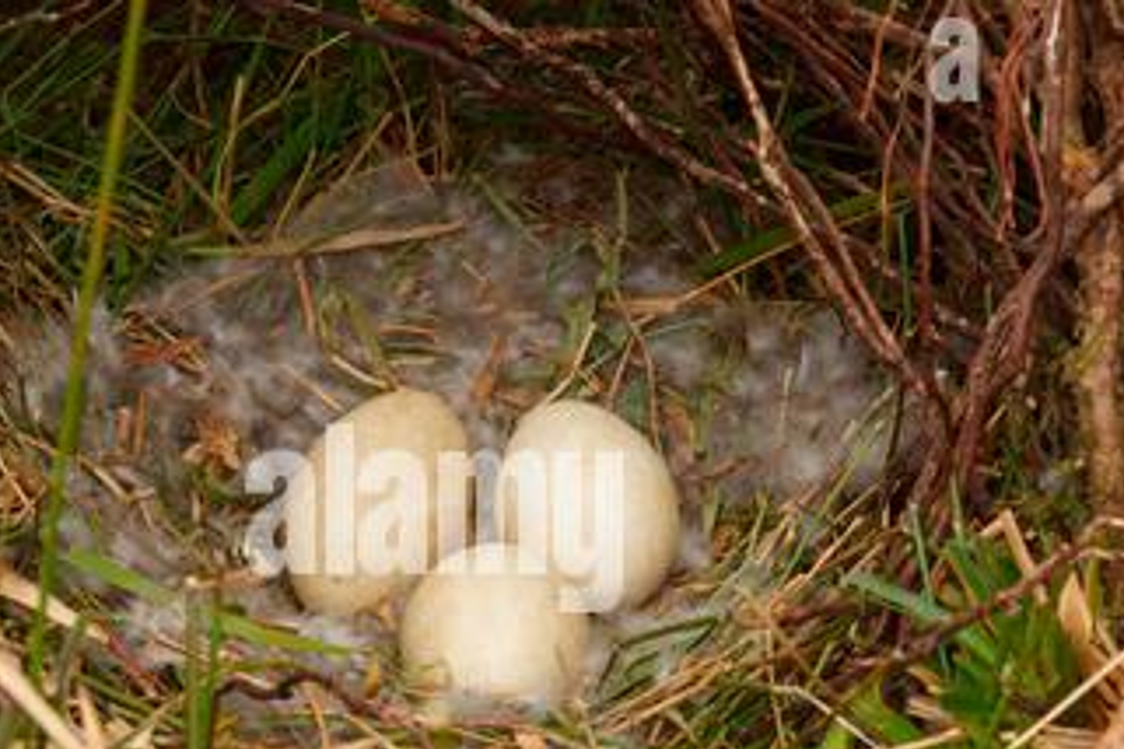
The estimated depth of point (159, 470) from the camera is 0.88 meters.
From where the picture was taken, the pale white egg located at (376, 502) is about 0.84 meters away.
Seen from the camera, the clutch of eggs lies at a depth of 0.81 meters.
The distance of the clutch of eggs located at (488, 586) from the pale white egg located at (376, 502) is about 0.05 meters.
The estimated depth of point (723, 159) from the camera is 0.83 meters.
